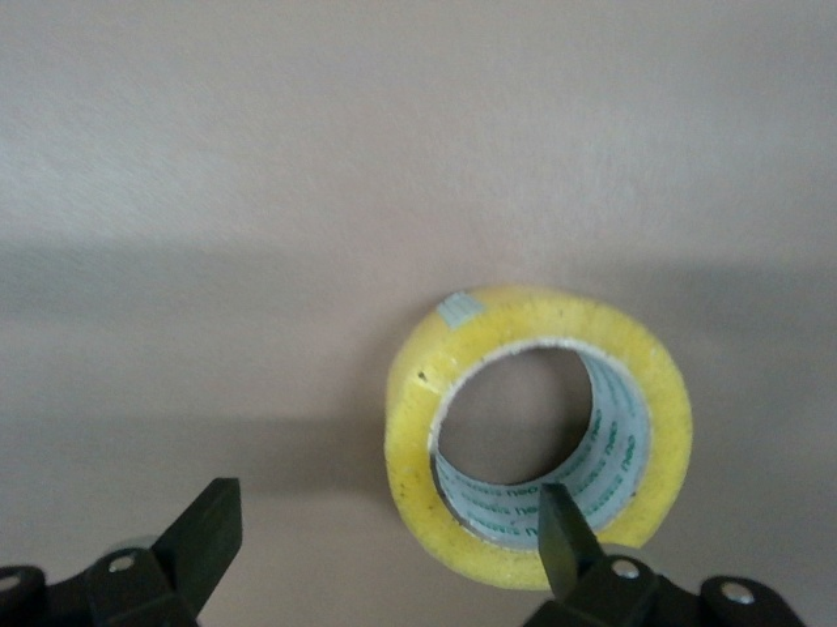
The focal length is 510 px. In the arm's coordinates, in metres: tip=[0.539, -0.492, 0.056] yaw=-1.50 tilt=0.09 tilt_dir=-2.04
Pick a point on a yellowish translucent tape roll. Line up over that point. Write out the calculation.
Yellowish translucent tape roll: pixel (539, 430)
Spot straight below the gripper: (390, 497)
Gap right in the picture ≈ 0.067 m
Gap up in the picture ≈ 0.003 m
Picture right, in the arm's axes = (cos(yaw), sin(yaw)) = (cos(-1.50), sin(-1.50)) = (0.071, -0.997)
Picture up, in the arm's axes = (-sin(yaw), cos(yaw)) = (0.997, 0.071)
Move = gap right · picture right + gap up · picture up = 0.067 · (0.071, -0.997) + 0.003 · (0.997, 0.071) = (0.008, -0.067) m
Goal = tip + move = (0.539, -0.492) + (0.008, -0.067) = (0.547, -0.559) m
Length of the move = √(0.008² + (-0.067)²) = 0.067 m
Already lined up (within 0.02 m)? 0.067 ≥ 0.02, so no
